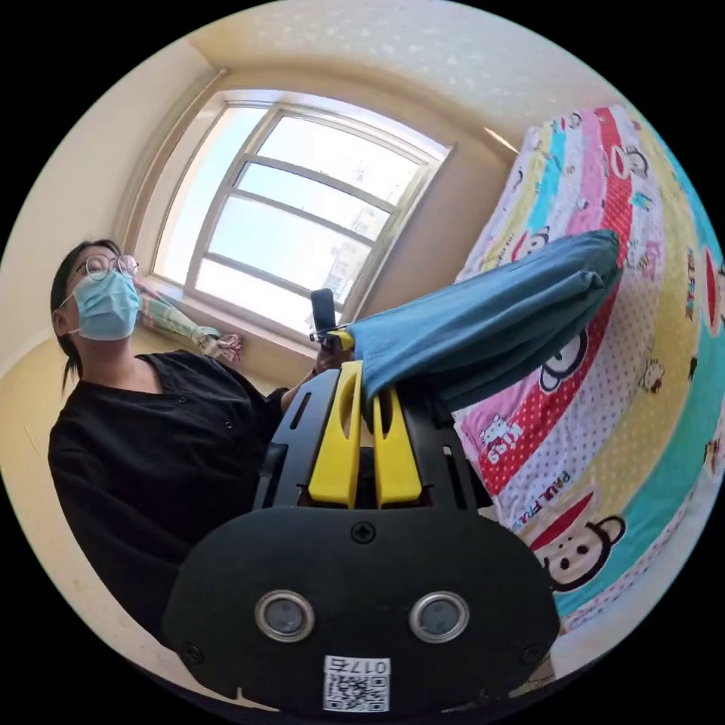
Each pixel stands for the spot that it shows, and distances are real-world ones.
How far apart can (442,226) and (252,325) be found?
1.52m

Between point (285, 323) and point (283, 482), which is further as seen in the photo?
point (285, 323)

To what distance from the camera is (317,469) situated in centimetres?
6.7

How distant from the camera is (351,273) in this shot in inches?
57.15

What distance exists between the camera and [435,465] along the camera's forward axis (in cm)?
6.6

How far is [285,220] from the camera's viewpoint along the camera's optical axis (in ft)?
4.13

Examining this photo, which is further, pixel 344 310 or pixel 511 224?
pixel 344 310

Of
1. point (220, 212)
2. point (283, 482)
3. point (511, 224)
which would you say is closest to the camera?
point (283, 482)

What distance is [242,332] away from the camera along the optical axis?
138.0cm

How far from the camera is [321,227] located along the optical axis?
1.30 metres

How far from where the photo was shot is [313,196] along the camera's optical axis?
1.19 metres

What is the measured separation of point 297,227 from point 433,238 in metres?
0.95

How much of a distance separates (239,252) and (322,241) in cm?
66.4

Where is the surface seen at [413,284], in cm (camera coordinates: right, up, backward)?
(36.7, 58.2, -131.9)

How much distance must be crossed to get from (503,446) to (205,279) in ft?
6.98

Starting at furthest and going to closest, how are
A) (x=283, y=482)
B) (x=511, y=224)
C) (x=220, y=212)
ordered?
(x=220, y=212) > (x=511, y=224) > (x=283, y=482)

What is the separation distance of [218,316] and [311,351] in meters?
0.77

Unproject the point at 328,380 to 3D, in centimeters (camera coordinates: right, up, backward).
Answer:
(-1.5, -0.4, -10.4)

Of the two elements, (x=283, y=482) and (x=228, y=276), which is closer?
(x=283, y=482)

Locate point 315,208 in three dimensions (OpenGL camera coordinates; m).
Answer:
(-0.307, 1.159, -1.234)

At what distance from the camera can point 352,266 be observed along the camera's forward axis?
4.700ft

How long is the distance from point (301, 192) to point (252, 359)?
1285mm

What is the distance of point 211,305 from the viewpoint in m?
1.43
